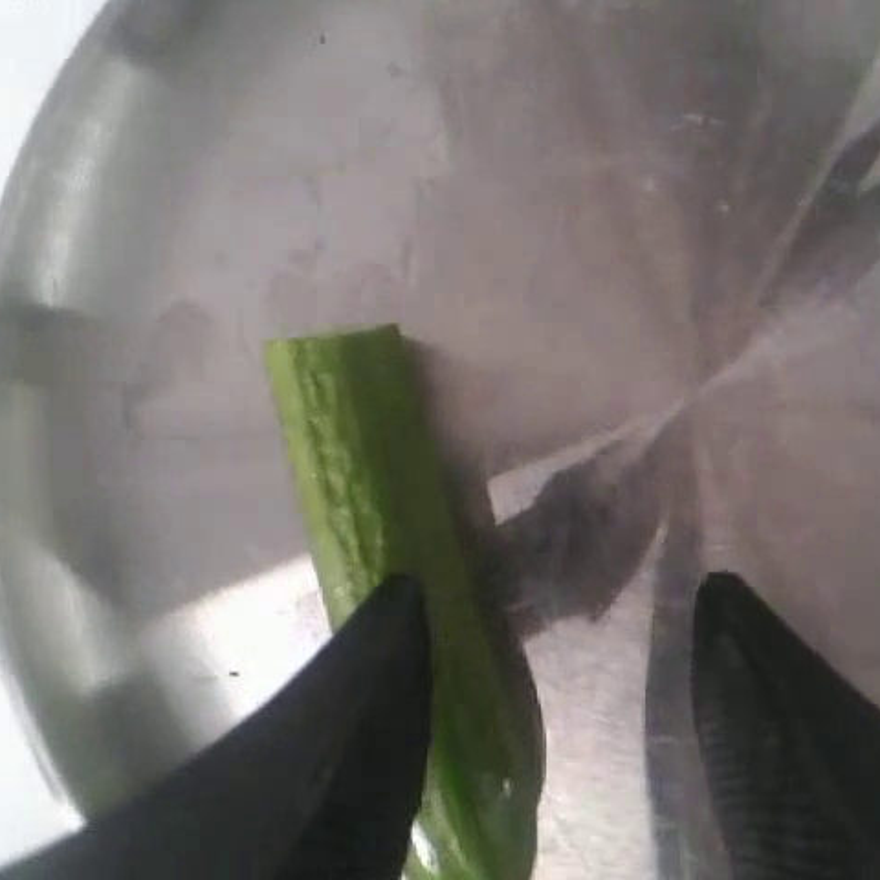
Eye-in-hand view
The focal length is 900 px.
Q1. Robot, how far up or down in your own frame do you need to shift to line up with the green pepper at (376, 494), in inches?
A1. Estimate: 0.2 inches up.

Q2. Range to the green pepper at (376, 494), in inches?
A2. Estimated at 5.8 inches.

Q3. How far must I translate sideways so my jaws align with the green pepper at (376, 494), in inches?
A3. 1.2 inches left to line up with the green pepper at (376, 494).

